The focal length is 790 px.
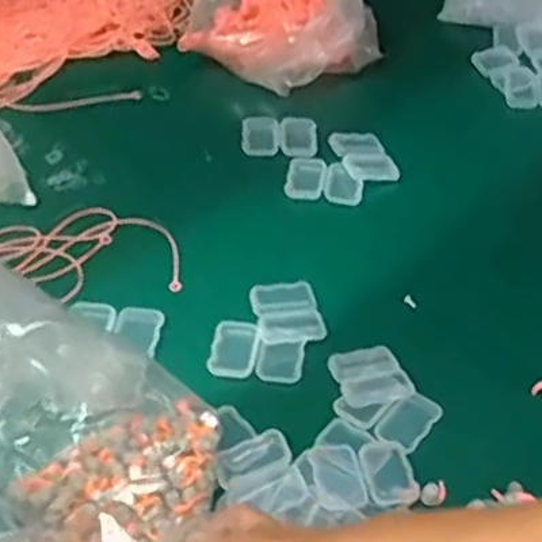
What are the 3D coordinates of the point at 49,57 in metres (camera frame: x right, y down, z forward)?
(-0.235, -0.226, 1.007)

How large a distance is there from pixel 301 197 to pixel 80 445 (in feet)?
1.176

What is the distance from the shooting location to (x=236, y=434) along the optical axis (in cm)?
63.0

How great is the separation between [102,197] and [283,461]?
14.58 inches

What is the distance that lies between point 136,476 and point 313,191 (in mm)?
390

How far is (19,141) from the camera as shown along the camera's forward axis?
90.6cm

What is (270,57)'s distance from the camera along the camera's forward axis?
3.189ft

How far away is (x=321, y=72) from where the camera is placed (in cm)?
98.1

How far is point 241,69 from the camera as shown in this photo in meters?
0.996

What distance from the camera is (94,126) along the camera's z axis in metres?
0.929

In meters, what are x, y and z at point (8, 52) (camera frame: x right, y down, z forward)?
(-0.278, -0.230, 1.008)

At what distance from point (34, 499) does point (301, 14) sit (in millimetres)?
673

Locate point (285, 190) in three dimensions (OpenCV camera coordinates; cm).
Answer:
(1.9, -7.8, 85.1)

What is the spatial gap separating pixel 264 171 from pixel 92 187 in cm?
16.8

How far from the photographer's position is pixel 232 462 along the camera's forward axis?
610mm

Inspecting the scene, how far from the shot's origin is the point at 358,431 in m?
0.622

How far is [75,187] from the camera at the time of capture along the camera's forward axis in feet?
2.804
